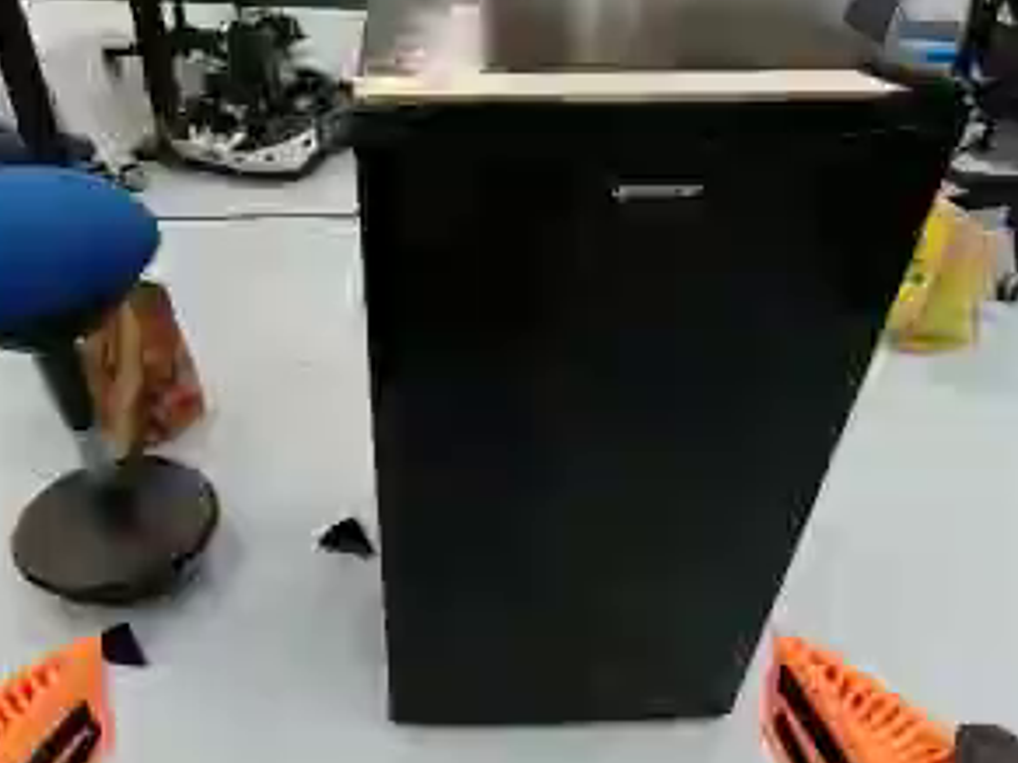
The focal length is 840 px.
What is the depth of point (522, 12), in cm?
84.1
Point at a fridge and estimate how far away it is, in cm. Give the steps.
Pixel: (627, 390)
Edge pixels: (374, 404), (860, 392)
Apparent size = √((860 - 374)² + (404 - 392)²) = 486 px
Real size ≈ 45.0 cm
Distance = focal length × real size / apparent size = 840 × 45.0 / 486 = 77.8 cm
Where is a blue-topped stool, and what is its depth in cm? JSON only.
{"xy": [15, 257], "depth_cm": 92.4}
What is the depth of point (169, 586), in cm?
129.6
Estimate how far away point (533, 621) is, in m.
0.976
